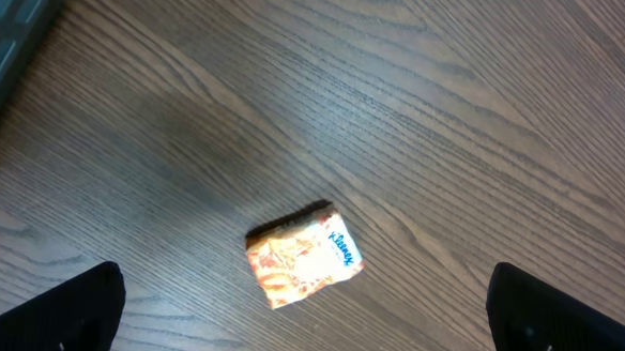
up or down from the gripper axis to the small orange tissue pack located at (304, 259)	down
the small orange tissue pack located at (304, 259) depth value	24.7 centimetres
